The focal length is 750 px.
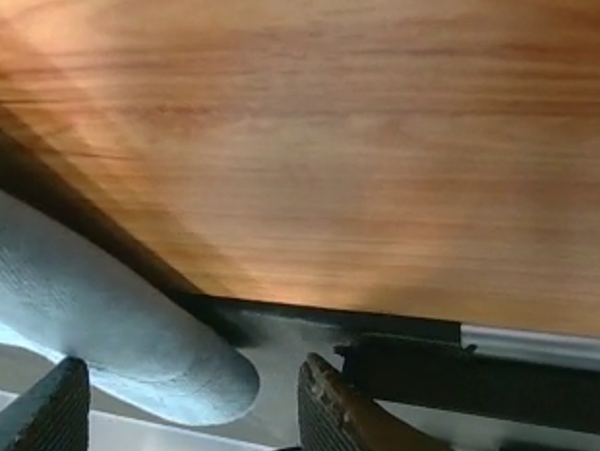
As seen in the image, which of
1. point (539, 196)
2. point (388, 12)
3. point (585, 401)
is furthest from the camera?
point (585, 401)

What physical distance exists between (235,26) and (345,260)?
0.173 ft

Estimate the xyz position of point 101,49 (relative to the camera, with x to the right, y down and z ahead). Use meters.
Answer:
(-0.022, -0.019, 0.080)

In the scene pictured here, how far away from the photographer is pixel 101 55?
81 mm

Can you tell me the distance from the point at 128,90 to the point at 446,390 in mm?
85

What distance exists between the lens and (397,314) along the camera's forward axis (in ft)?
0.44

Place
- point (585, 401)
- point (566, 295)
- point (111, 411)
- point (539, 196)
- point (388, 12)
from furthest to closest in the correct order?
point (111, 411) > point (585, 401) > point (566, 295) > point (539, 196) > point (388, 12)

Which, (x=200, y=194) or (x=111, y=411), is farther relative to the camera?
(x=111, y=411)

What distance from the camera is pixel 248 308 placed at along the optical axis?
146 mm

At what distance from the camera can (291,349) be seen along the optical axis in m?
0.16

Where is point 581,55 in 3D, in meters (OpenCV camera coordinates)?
(0.023, -0.014, 0.067)

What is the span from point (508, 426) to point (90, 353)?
0.08 meters

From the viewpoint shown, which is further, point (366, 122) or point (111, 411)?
point (111, 411)

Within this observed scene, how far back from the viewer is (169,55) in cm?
7.8

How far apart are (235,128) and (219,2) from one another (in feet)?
0.07

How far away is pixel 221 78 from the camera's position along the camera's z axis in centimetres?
8.1

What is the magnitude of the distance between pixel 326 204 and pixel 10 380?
0.21 m

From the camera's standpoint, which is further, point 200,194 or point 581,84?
point 200,194

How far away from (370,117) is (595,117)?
21mm

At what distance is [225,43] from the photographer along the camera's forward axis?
0.07 m

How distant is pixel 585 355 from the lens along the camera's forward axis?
0.424 ft

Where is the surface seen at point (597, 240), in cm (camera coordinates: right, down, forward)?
(3.5, 0.2, 9.5)

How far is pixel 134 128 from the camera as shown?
0.09 meters
